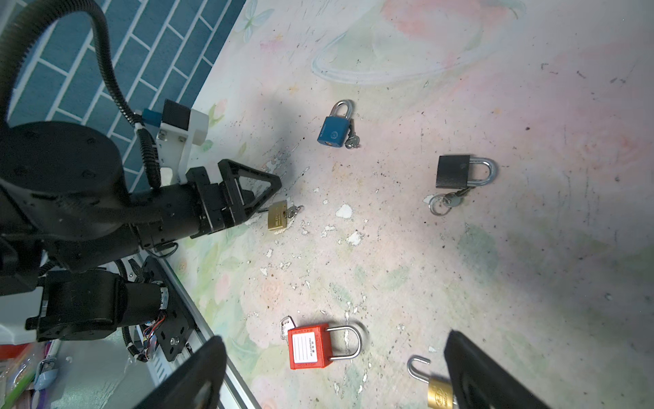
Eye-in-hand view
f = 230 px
Suppose the frame were flipped horizontally; would the red padlock at 310,341 then be leftward of the black padlock at 453,171? no
In the picture, if the black padlock at 453,171 slid a little to the right, would the sideways gap between the black padlock at 453,171 and the red padlock at 310,341 widen? yes
